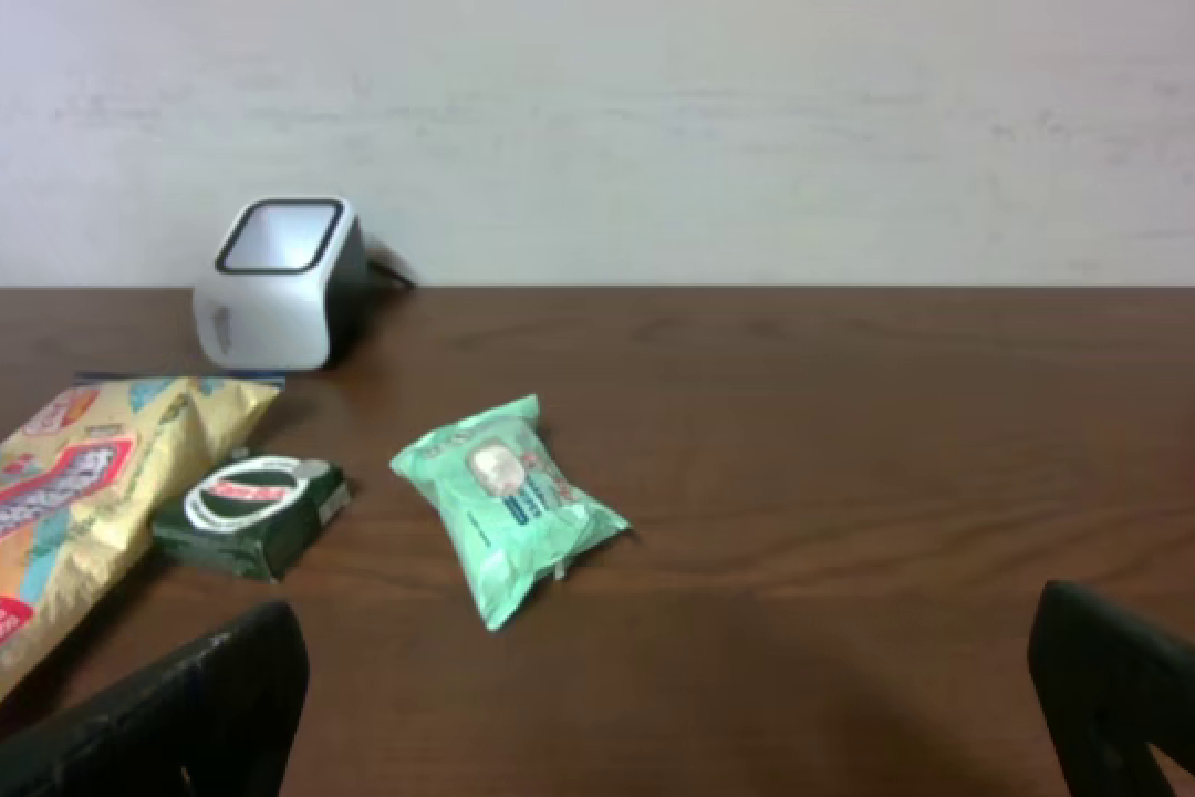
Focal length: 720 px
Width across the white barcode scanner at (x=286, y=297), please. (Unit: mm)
Approx. 136 millimeters.
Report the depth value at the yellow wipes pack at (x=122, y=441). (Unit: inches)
Approx. 13.9 inches.
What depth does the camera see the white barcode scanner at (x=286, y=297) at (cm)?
Approx. 45.9 centimeters.
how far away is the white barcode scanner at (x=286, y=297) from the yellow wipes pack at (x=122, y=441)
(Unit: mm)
Approx. 139 millimeters.
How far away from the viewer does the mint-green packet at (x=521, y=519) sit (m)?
Approx. 0.314 meters.
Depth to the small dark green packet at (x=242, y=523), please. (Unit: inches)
Approx. 12.5 inches.
